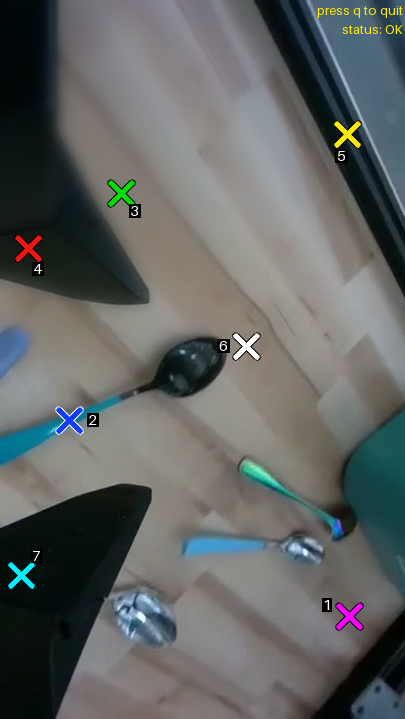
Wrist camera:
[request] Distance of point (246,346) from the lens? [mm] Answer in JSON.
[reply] {"value_mm": 304}
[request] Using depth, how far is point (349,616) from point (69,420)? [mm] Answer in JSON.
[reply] {"value_mm": 401}
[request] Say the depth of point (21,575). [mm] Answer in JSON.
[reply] {"value_mm": 69}
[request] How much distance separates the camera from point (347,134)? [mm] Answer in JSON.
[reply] {"value_mm": 278}
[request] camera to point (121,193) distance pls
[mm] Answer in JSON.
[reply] {"value_mm": 248}
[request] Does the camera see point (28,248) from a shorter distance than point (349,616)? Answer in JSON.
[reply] {"value": true}
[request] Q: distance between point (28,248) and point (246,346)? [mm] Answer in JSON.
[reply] {"value_mm": 246}
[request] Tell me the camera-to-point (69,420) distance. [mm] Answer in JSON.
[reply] {"value_mm": 258}
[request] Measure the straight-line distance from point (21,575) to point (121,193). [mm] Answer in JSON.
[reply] {"value_mm": 238}
